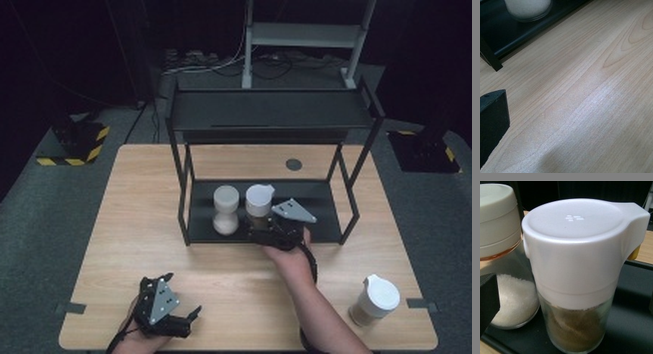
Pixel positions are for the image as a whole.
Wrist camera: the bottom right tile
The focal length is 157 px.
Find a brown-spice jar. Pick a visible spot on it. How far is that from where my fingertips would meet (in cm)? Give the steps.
Where the fingertips would meet: pixel (572, 276), depth: about 11.2 cm
Brown-spice jar: pixel (577, 275), depth: about 7.9 cm
Forward = object depth - fingertip depth = 7.9 - 11.2 = -3.3 cm
Right of the fingertips: about 0.0 cm
Down from the fingertips: about -0.3 cm
Total distance = sqrt(forward^2 + right^2 + down^2) = sqrt((-3.3)^2 + 0.0^2 + (-0.3)^2) = 3.3 cm
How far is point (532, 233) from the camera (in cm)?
7.6
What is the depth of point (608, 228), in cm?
7.4
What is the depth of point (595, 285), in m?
0.09
